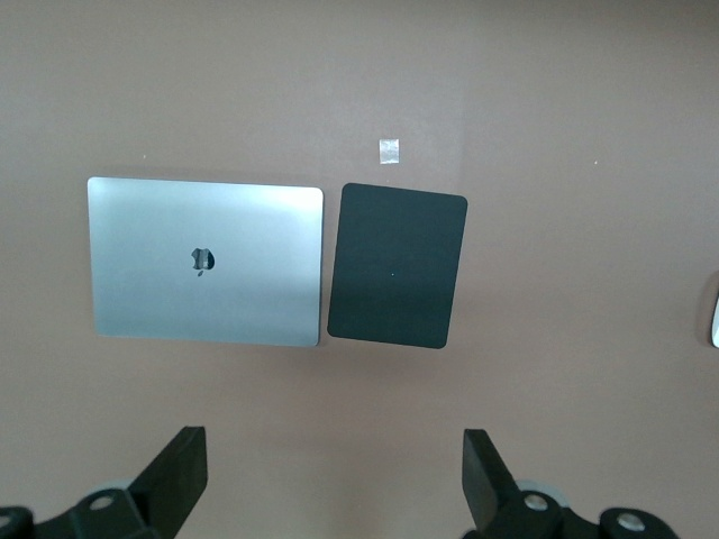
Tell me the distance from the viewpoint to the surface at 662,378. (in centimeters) 59.8 centimeters
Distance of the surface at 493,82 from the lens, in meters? 0.535 meters
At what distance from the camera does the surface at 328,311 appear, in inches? 23.0 inches
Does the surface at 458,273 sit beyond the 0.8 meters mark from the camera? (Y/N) N
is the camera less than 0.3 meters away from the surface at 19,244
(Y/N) N
